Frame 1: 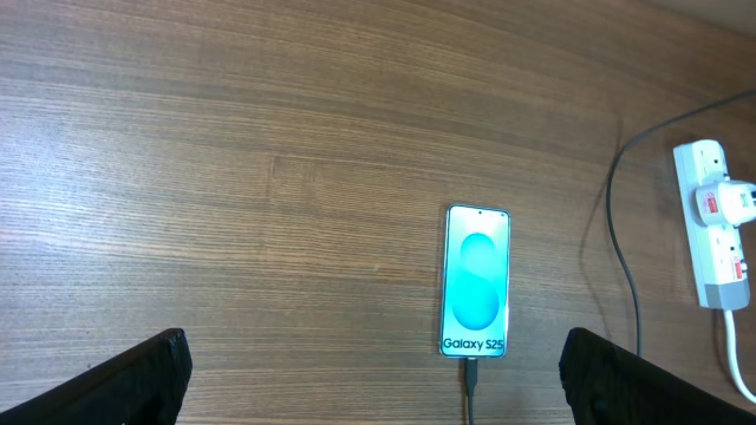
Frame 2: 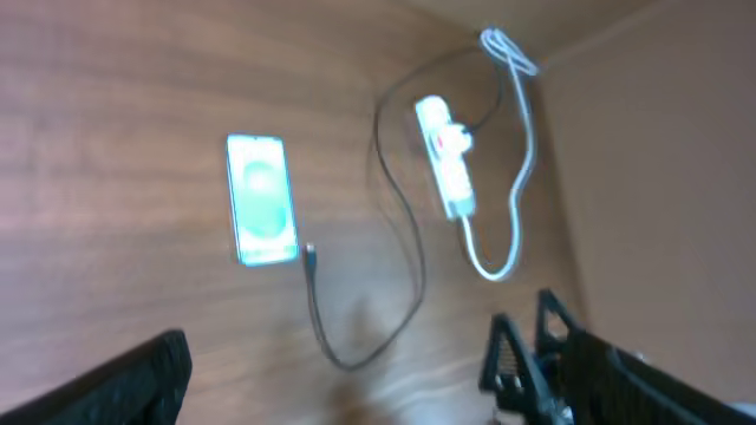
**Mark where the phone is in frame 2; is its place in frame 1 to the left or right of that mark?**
right

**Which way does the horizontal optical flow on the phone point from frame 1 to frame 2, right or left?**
left

